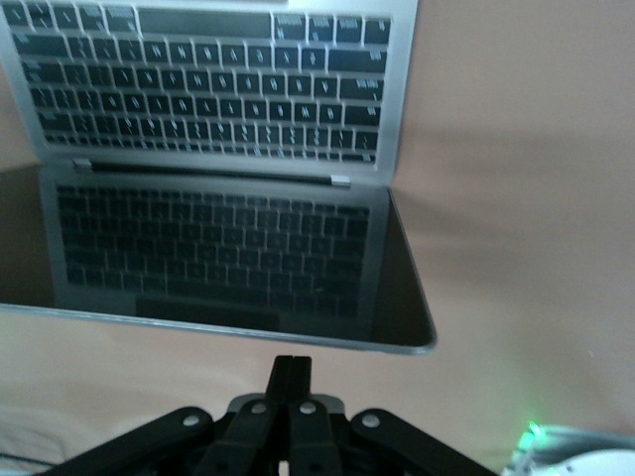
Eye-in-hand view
The estimated depth of the surface at [546, 19] from the camera is 25.1 cm.
For the surface at [171, 374] versus the surface at [36, 39], closer to the camera is the surface at [36, 39].
The surface at [245, 192] sits deeper in the scene than the surface at [398, 271], by 10.3 cm.
